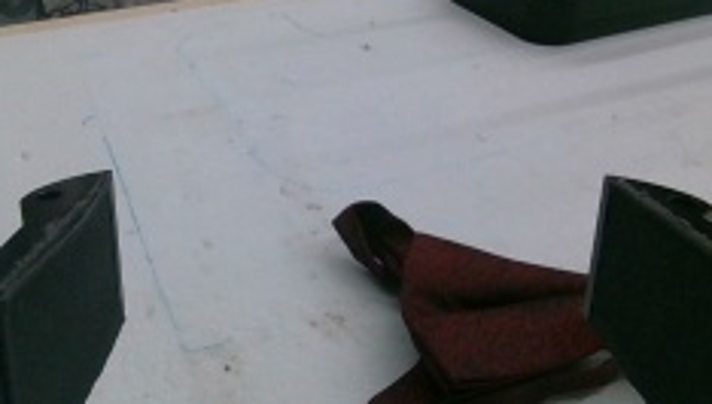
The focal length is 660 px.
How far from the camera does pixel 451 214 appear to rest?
24.0 centimetres

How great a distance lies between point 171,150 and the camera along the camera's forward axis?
0.868ft

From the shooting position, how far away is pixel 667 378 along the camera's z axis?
8.9cm

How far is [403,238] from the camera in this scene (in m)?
0.206

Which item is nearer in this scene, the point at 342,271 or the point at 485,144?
the point at 342,271

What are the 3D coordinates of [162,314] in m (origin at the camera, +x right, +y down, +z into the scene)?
(-0.058, 0.033, 0.193)

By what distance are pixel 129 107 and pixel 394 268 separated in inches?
6.21

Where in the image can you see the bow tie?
(467, 326)

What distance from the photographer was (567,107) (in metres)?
0.309

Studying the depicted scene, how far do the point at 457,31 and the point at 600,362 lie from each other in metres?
0.239

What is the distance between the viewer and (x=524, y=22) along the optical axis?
1.198 ft

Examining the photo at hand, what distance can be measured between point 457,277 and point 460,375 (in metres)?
0.033

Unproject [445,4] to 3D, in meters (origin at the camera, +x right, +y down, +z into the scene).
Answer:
(0.054, -0.122, 0.412)

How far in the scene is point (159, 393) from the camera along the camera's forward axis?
0.560 feet

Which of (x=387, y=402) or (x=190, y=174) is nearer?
(x=387, y=402)

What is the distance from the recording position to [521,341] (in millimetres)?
171

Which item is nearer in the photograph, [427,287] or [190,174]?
[427,287]

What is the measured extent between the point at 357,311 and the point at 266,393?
4.0cm
